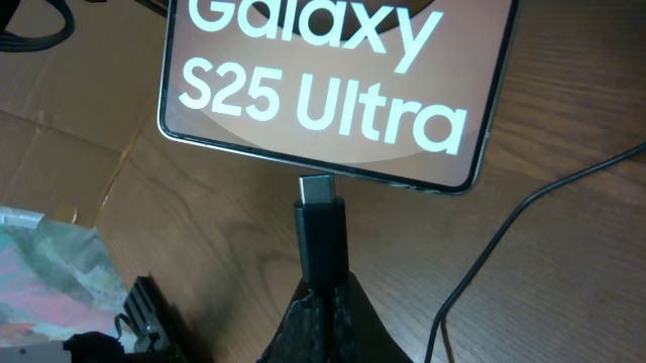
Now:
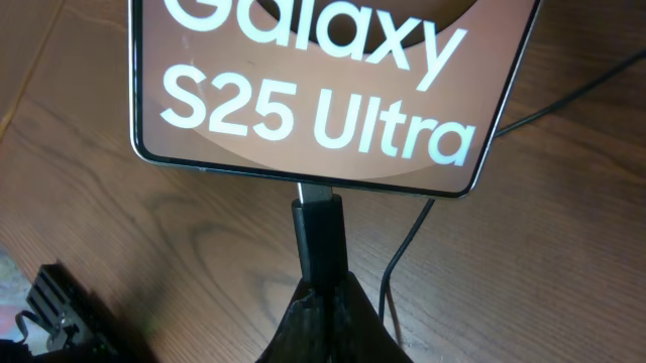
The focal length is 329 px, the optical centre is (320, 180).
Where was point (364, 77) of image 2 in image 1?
moved
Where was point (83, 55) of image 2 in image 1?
hidden
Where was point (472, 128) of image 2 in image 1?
moved
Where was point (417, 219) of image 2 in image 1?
[476, 263]
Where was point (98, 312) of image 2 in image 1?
[176, 324]
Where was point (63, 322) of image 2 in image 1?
[148, 328]
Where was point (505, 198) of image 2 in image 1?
[575, 247]
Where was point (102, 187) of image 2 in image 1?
[190, 213]
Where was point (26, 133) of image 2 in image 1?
[138, 165]
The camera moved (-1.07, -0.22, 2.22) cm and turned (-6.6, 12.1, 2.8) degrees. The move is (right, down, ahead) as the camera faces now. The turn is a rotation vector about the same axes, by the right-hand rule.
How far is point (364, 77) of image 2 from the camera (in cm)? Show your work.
In image 1: it moved, so can't triangulate
Depth: about 6.5 cm
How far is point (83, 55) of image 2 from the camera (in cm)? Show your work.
In image 1: hidden, so can't triangulate
Depth: about 59.7 cm
